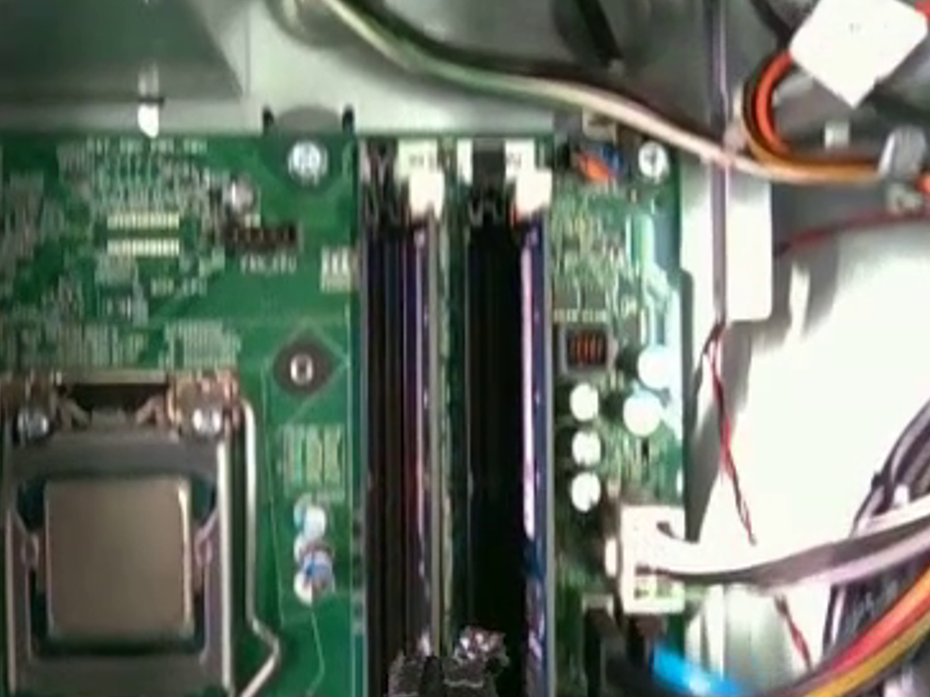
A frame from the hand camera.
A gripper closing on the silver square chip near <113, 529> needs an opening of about 2.9 centimetres.
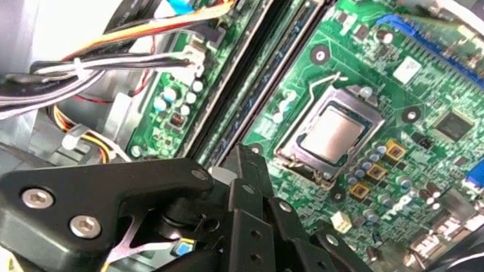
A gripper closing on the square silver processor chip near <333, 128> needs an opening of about 6.4 centimetres.
